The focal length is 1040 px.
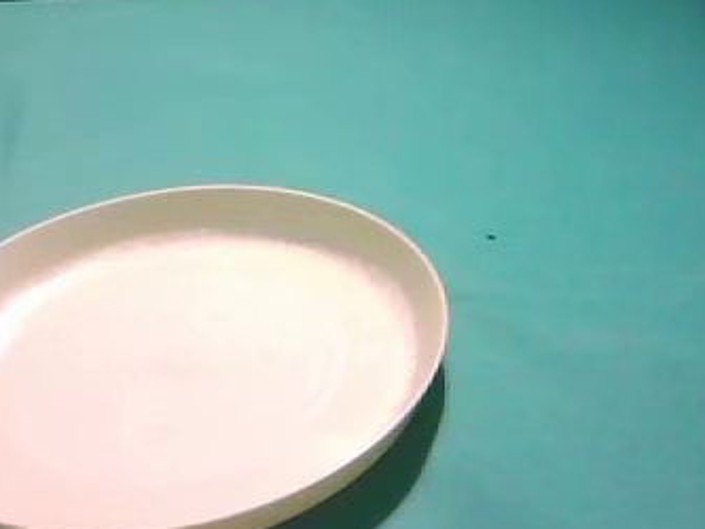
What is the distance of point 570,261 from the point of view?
1.247 feet

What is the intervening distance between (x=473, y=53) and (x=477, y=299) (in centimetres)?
19.1

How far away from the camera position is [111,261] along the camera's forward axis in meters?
0.39

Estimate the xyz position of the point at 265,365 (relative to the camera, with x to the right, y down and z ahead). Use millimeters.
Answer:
(-29, 34, 348)

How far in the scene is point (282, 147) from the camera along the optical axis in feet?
1.50

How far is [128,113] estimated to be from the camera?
1.611 ft

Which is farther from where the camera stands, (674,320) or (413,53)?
(413,53)

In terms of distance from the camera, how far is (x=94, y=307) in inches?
14.69

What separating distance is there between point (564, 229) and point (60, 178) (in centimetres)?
21.2

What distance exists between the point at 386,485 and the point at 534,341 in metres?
0.08

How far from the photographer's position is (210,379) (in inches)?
13.54

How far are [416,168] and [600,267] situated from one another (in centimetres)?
9.8

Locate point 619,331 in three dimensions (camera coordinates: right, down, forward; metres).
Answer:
(0.090, 0.023, 0.348)

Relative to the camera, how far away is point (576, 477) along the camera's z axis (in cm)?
30.1

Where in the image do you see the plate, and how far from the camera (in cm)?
(164, 358), 35.4 cm

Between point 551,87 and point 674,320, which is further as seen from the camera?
point 551,87

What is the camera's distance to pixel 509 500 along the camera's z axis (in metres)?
0.30
